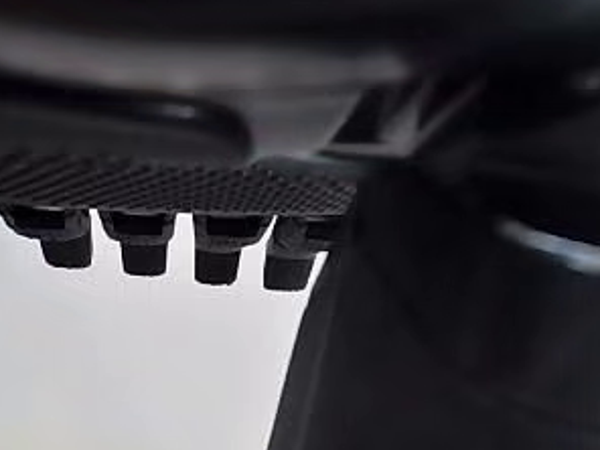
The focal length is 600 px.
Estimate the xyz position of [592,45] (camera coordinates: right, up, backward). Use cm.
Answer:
(2.0, 1.2, -5.0)

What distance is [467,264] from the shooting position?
0.049m

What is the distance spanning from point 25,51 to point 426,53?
0.030 meters

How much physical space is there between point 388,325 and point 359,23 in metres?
0.022

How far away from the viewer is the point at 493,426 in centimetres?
4.6

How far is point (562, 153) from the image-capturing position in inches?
1.99

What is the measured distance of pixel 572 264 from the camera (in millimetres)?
46

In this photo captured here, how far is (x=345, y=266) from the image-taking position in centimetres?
5.6

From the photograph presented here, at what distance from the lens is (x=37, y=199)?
0.082 m

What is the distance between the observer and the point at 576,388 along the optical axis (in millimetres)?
46

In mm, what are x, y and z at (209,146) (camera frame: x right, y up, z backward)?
(-8, 7, -58)

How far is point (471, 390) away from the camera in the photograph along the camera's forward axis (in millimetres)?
46

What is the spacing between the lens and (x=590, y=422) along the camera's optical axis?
46 mm

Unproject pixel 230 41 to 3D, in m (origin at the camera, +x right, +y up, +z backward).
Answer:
(-0.005, 0.013, -0.049)

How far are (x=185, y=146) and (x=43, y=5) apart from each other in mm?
17

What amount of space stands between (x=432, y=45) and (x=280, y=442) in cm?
3.6
